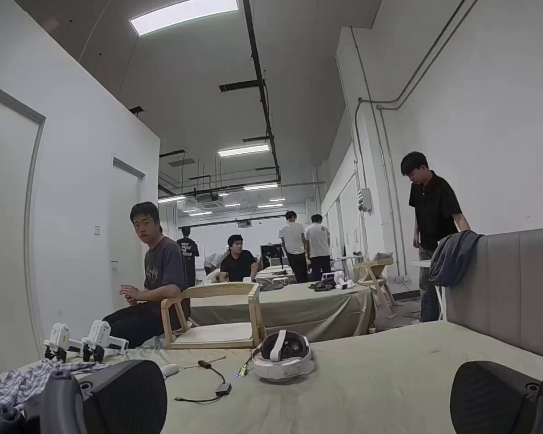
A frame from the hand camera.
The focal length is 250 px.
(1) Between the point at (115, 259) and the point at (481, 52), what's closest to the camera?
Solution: the point at (481, 52)
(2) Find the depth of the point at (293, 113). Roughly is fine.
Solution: approx. 23 ft
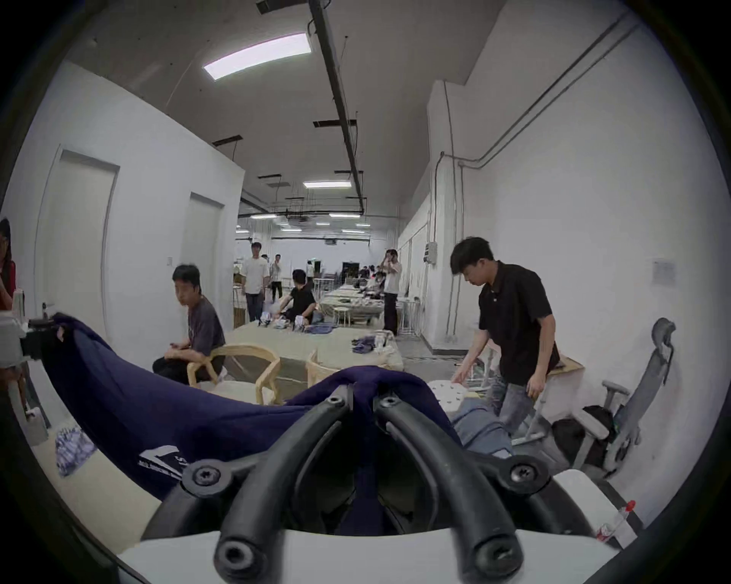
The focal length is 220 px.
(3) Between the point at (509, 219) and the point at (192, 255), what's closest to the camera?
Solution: the point at (509, 219)
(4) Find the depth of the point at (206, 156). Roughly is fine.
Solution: approx. 7 ft
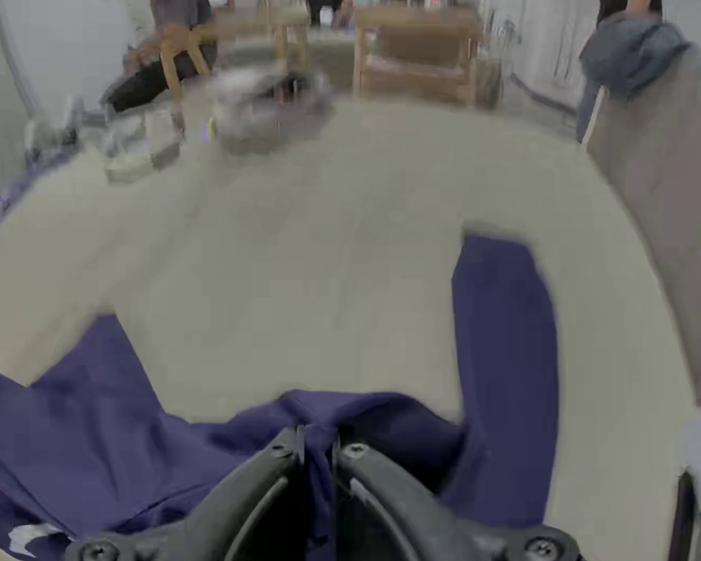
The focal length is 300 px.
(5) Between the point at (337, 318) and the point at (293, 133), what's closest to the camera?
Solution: the point at (337, 318)
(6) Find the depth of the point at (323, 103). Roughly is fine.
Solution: approx. 2 ft
